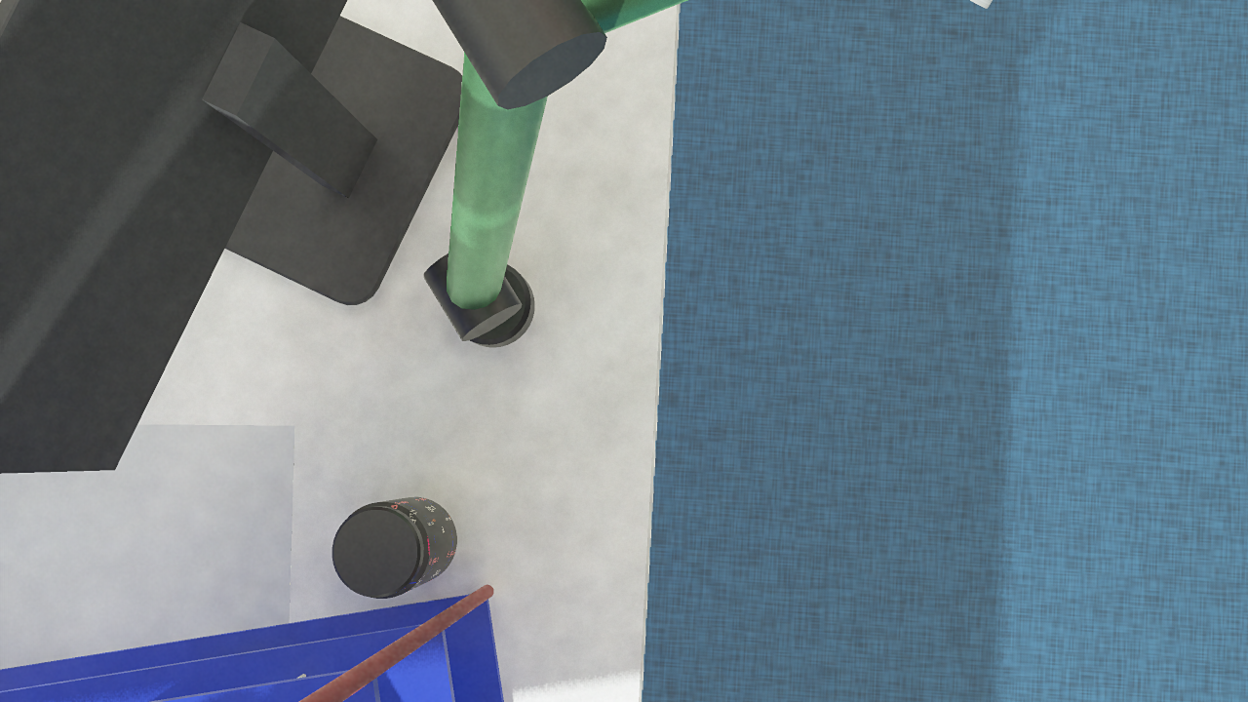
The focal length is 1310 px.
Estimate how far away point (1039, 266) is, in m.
1.787
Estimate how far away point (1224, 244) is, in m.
1.776
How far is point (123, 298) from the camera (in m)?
0.854
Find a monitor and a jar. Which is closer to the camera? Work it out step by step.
Monitor: at (171, 181), depth ≈ 84.4 cm
Jar: at (394, 546), depth ≈ 94.5 cm
Compare the depths: 84.4 < 94.5
Closer to the camera: monitor
